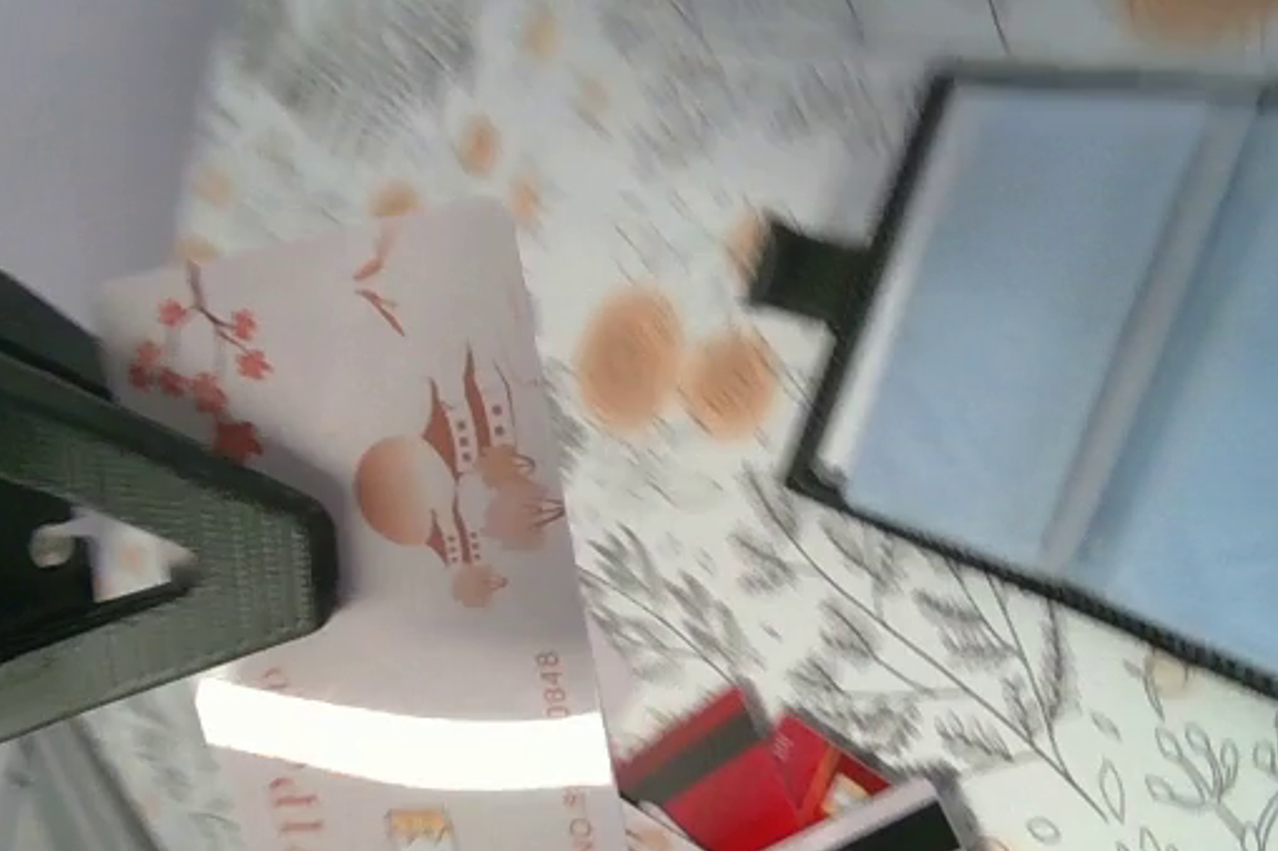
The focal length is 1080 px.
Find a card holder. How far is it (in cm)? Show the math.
Pixel: (1211, 390)
Opposite edges: (1169, 649), (1204, 80)
Size in the image = sqrt((1204 - 1169)^2 + (649 - 80)^2) = 570 px
Real size ≈ 11.3 cm
Depth = focal length * real size / size in the image = 1080 * 11.3 / 570 = 21.4 cm
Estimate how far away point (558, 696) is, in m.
0.127
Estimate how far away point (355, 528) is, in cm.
12.7
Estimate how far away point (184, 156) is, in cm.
56.8
